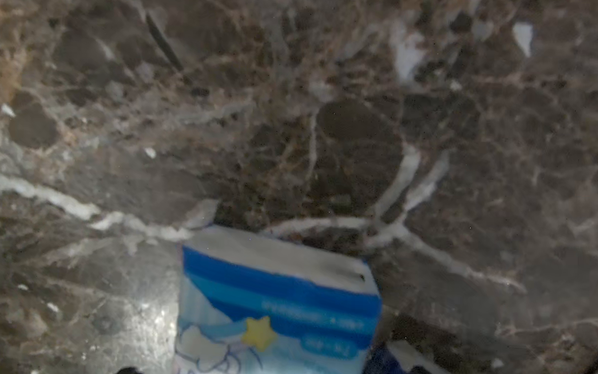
The extra depth of the spot at pixel x=372, y=354 over the spot at pixel x=250, y=277 is 32 millimetres.
For the spot at pixel x=30, y=325 versus the spot at pixel x=308, y=310, closer to the camera is the spot at pixel x=308, y=310.
The camera is separated from the light-blue cartoon pack located at x=269, y=346 by 87 millimetres.
The range from the camera to the spot at pixel x=399, y=165 is 104 millimetres.
